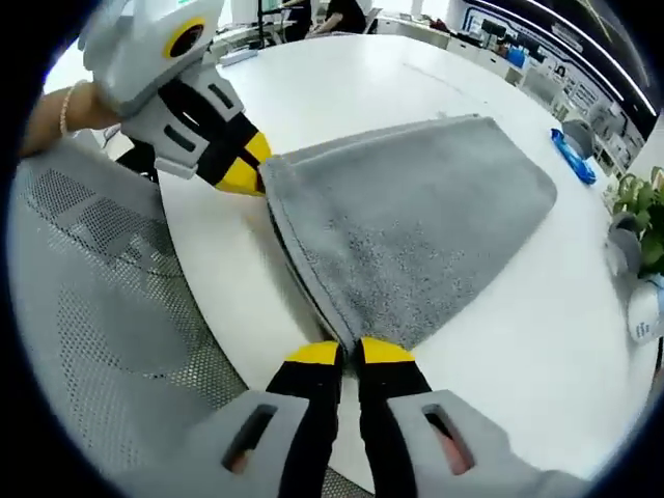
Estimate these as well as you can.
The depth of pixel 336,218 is 15.6 cm.
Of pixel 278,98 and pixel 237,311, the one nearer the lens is pixel 237,311.
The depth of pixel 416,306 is 13.0 cm.
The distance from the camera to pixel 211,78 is 10.5 cm.
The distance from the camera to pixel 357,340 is 11.6 cm.
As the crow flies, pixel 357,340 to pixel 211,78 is 20.7 cm.
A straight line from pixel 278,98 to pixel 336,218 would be 25.7 cm long.
